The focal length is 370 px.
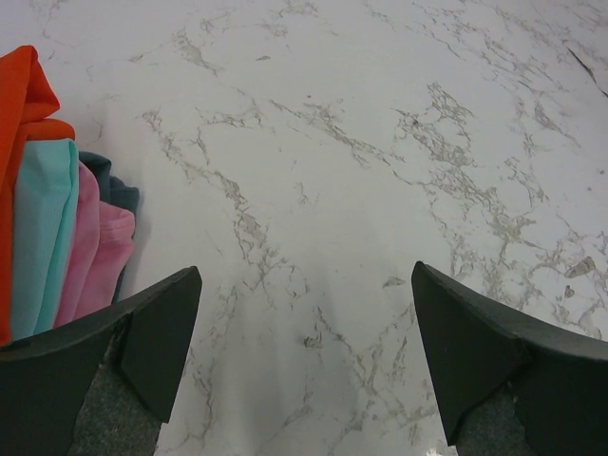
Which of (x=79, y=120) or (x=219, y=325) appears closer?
(x=219, y=325)

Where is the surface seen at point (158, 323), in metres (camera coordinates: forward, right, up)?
(0.107, -0.044, -0.027)

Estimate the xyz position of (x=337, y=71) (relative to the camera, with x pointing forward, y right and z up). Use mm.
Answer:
(325, 25, 138)

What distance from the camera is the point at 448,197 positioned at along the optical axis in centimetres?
26.4

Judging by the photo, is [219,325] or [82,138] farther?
[82,138]

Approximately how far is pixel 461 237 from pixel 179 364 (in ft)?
0.640

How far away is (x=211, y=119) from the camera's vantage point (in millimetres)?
291

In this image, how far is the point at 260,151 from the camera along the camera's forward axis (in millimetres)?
277

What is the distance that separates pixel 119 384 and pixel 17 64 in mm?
206

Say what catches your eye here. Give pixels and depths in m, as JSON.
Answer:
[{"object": "marble", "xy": [304, 285], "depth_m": 0.227}]

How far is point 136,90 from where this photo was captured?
0.302 meters

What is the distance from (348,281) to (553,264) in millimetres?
137

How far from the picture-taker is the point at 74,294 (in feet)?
0.579

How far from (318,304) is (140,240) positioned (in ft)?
0.394

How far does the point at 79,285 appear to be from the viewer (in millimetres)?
181

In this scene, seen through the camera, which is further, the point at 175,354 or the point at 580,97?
the point at 580,97

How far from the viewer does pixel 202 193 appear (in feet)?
0.842

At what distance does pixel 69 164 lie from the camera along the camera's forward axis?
176mm
